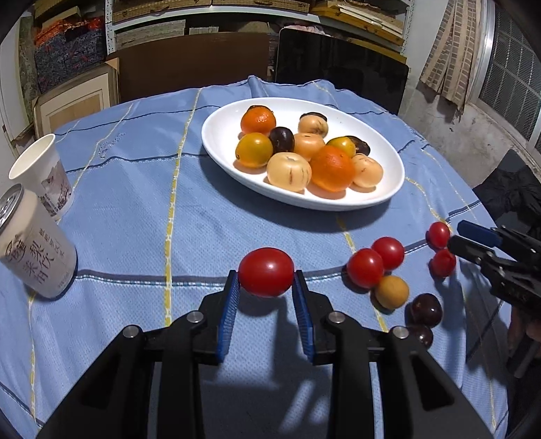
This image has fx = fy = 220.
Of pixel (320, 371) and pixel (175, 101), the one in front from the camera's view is pixel (320, 371).
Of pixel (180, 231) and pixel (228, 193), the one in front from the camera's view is pixel (180, 231).
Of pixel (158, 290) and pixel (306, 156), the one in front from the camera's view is pixel (158, 290).
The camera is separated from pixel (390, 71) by 1.079 m.
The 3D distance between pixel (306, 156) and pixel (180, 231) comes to 0.151 m.
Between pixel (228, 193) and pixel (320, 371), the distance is 0.174 m.
